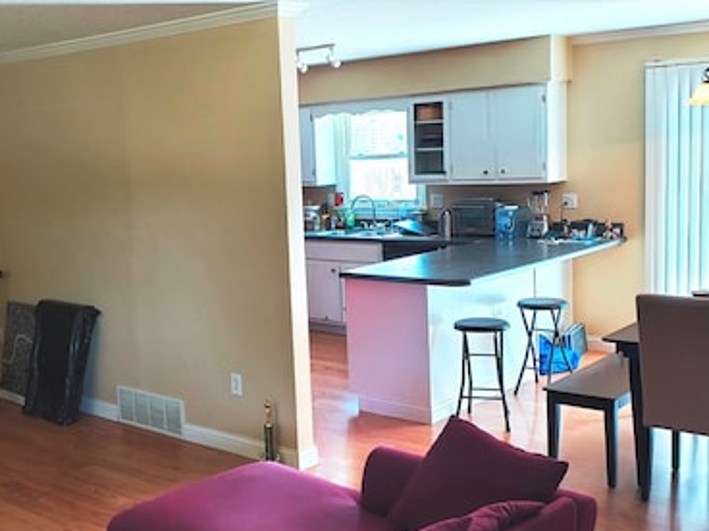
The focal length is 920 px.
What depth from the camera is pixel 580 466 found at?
446cm

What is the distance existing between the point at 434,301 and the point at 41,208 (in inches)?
98.0

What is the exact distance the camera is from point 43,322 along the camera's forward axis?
5.53 meters

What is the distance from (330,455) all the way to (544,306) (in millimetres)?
1557

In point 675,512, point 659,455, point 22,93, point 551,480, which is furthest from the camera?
point 22,93

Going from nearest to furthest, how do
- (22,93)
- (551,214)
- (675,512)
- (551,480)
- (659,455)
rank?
(551,480) → (675,512) → (659,455) → (22,93) → (551,214)

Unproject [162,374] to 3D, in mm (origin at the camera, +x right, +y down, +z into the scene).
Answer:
(-1068, 607, 5075)

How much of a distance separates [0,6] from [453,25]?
8.73ft

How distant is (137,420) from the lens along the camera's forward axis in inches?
206

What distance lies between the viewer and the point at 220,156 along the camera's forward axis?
4571 millimetres

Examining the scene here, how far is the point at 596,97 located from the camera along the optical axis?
651 centimetres

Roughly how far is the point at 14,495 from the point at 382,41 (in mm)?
3574

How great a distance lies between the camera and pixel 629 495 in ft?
13.4

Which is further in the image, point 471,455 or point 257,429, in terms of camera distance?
point 257,429

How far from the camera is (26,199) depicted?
225 inches

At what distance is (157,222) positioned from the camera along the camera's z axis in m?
4.94

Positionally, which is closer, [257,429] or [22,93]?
[257,429]

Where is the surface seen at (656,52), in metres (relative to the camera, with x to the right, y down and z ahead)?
(1.95, -1.38, 6.24)

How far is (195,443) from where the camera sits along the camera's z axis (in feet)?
16.1

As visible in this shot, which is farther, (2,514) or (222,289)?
(222,289)

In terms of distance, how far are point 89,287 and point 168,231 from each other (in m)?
0.83

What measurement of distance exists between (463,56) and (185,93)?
265 cm

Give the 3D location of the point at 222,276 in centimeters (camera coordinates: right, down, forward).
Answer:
(-67, 5, 468)
